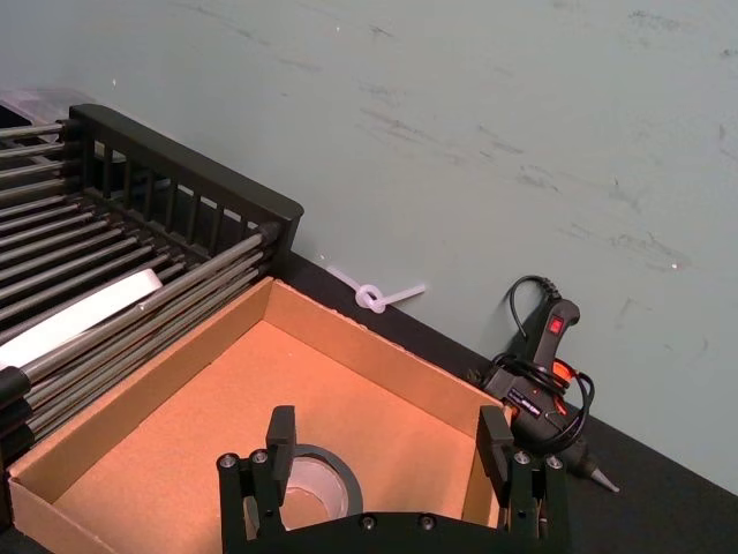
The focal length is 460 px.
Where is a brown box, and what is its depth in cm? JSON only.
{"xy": [121, 481], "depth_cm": 22.7}
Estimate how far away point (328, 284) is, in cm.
43.7
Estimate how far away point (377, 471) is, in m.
0.282
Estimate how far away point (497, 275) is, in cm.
38.6
